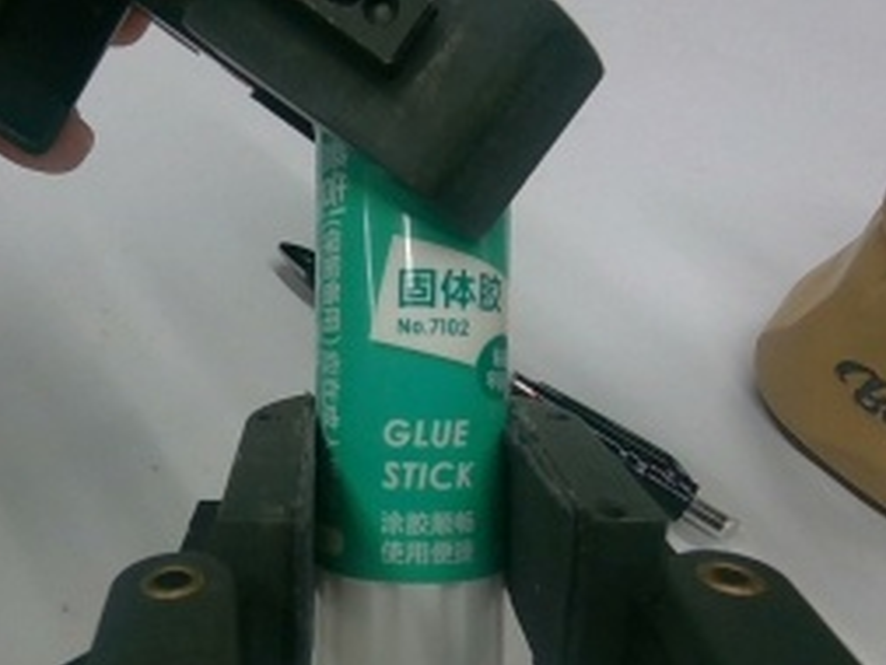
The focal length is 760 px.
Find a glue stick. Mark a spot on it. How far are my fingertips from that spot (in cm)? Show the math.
Where the fingertips would meet: at (401, 473), depth ≈ 11.2 cm
Glue stick: at (411, 281), depth ≈ 8.0 cm
Forward = object depth - fingertip depth = 8.0 - 11.2 = -3.2 cm
Right of the fingertips ≈ -0.1 cm
Down from the fingertips ≈ -2.3 cm
Total distance = √(forward² + right² + down²) = √((-3.2)² + (-0.1)² + (-2.3)²) = 3.9 cm
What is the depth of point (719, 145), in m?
0.265
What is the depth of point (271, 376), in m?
0.218
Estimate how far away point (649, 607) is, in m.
0.069
